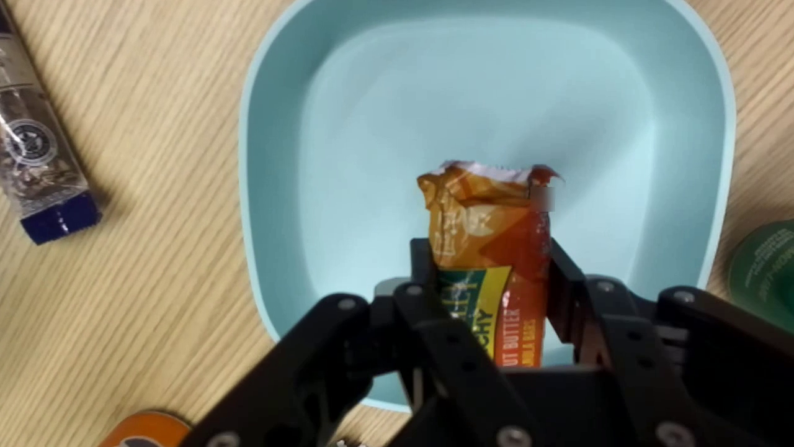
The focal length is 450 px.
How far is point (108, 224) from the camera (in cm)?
23.4
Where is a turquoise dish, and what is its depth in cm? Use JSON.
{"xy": [496, 87], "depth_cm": 20.0}
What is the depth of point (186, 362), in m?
0.249
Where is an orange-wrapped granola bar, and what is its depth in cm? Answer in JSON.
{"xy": [474, 218], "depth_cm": 14.7}
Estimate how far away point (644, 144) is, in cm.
19.9
